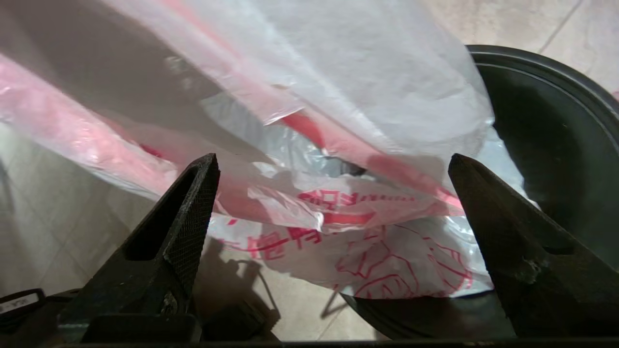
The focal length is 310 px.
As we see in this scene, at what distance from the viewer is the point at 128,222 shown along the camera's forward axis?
0.653 metres

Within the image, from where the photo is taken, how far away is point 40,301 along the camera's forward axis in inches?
14.15

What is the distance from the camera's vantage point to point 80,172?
28.33 inches
